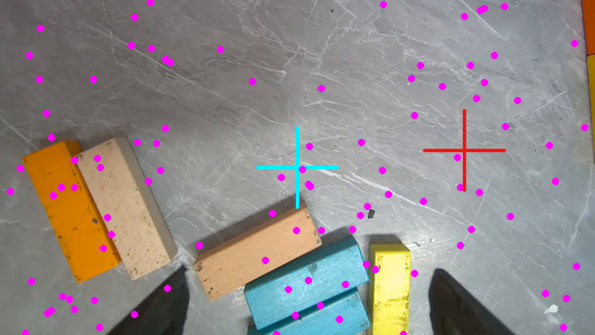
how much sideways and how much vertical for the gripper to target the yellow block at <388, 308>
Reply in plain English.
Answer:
That's 59 mm to the right and 116 mm down.
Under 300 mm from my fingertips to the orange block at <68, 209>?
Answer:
yes
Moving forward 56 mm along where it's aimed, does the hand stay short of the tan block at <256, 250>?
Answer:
yes
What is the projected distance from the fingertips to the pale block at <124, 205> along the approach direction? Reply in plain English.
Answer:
79 mm from the fingertips.
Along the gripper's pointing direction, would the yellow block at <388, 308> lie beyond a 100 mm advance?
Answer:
no
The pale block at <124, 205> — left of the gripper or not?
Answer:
yes
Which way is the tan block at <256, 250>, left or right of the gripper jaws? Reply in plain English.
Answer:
Left!
